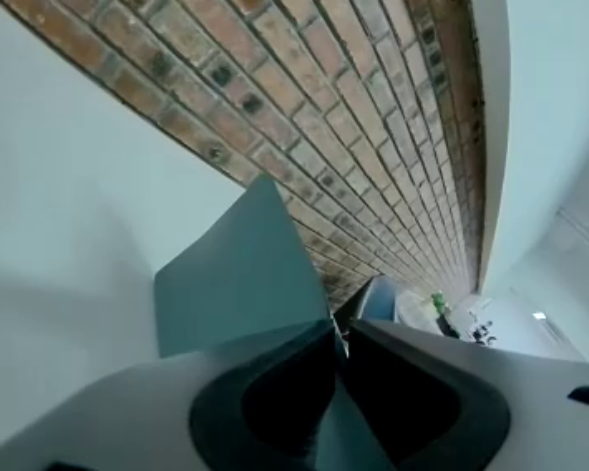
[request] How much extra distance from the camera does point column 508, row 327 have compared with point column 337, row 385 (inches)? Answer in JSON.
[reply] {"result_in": 146.9}
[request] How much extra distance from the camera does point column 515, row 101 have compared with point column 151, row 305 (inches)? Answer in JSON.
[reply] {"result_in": 9.6}
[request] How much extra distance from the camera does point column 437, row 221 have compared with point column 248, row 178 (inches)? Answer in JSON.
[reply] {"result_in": 21.7}
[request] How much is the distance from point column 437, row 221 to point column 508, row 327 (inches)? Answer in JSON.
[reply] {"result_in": 190.2}
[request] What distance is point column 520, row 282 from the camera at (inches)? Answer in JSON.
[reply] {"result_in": 148.0}
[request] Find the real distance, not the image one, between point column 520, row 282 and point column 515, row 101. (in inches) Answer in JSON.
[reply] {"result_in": 204.4}
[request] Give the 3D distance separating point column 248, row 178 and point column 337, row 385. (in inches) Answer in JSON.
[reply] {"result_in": 20.3}
